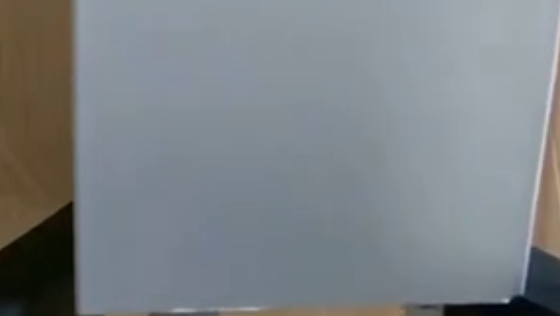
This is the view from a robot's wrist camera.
How far away from the viewer does pixel (40, 28) sit?
Approximately 104 mm.

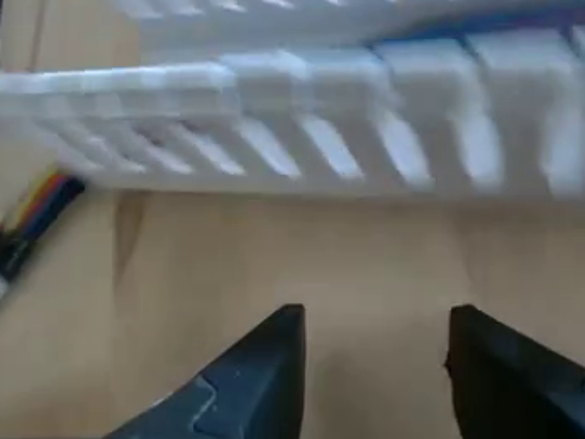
How far away from the viewer does pixel (207, 241) sit?
Approximately 144 mm.

